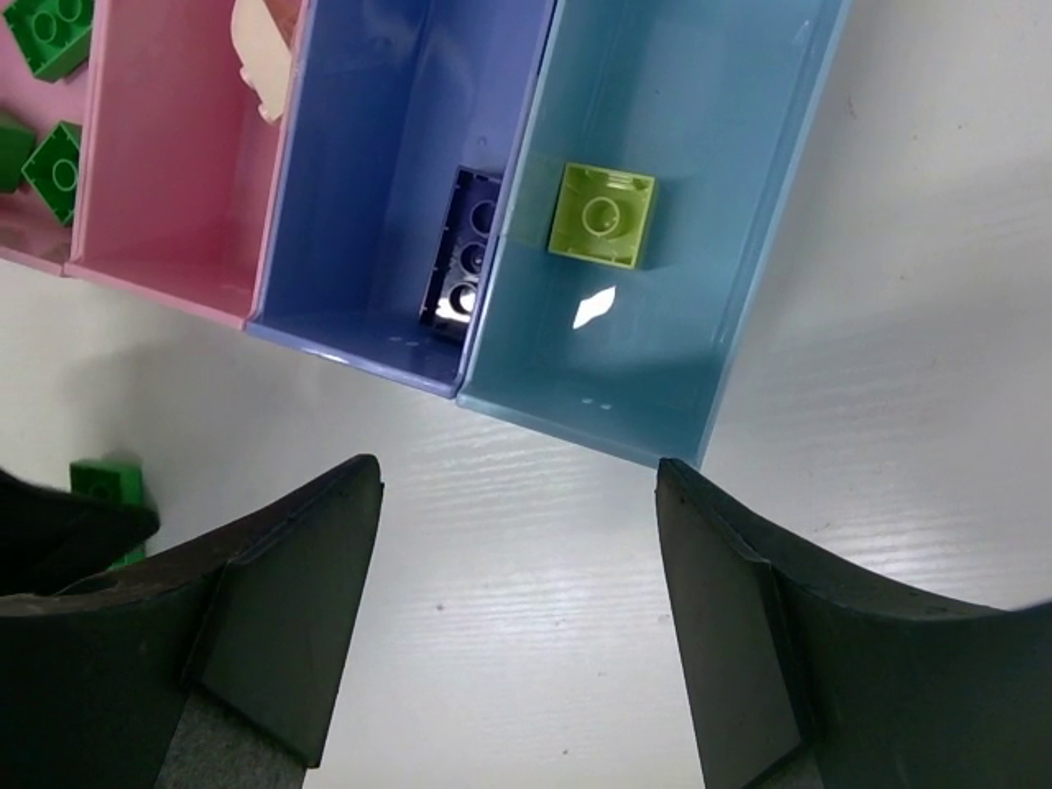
The arm must reach the green lego at (604, 204), starting from the beige lego at (272, 45); which direction across the image is that, right or left?
=> Right
If the gripper were lined up over the beige lego at (272, 45) but meant to reach the green lego at (604, 204), which way should it shift in the image, right or left?
=> Right
If the items were numbered upward starting from the bottom of the picture, which of the green lego at (604, 204) or the beige lego at (272, 45) gets the smaller number?
=> The green lego
